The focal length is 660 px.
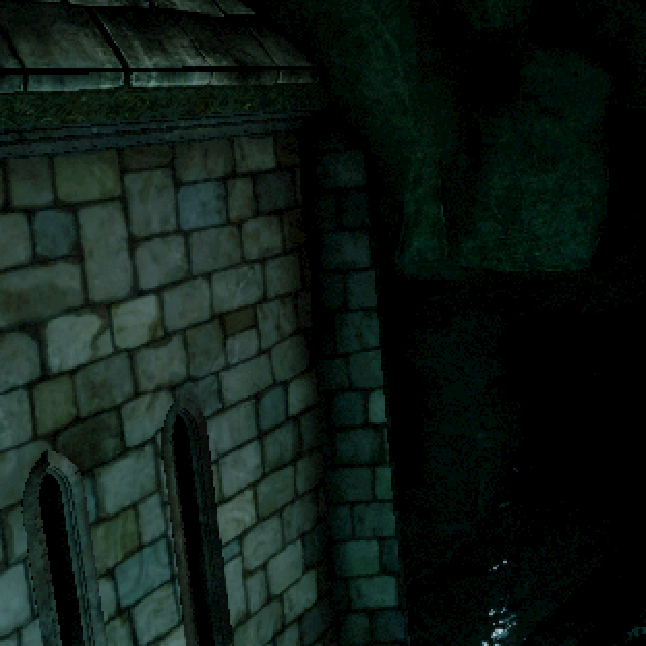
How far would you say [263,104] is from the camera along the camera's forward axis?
4526mm

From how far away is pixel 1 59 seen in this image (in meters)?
3.17

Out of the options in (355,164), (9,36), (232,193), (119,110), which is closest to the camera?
(9,36)

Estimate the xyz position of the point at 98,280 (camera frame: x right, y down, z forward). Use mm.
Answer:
(-1400, -282, 3997)

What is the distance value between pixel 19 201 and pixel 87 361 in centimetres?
106

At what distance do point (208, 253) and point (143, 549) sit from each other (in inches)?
79.0

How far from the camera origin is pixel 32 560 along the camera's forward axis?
13.0 ft

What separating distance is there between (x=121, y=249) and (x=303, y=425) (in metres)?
2.27

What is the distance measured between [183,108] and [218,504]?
2.84m

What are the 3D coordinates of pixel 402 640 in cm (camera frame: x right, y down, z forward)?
(65, 268, 634)

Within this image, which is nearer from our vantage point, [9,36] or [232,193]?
[9,36]

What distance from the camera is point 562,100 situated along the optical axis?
4.83 m

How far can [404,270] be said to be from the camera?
17.7ft

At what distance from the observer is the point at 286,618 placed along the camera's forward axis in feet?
18.9

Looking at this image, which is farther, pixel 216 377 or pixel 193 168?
pixel 216 377

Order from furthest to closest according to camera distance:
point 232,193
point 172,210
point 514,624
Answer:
point 514,624 > point 232,193 > point 172,210

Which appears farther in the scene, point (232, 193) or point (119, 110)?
point (232, 193)

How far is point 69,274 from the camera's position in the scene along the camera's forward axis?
12.6 ft

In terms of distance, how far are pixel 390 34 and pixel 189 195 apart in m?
1.82

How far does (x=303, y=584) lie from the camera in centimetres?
588

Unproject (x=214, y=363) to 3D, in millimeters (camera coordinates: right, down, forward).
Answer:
(-798, 253, 4796)

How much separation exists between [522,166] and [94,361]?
3.41 meters

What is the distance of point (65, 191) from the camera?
373 centimetres
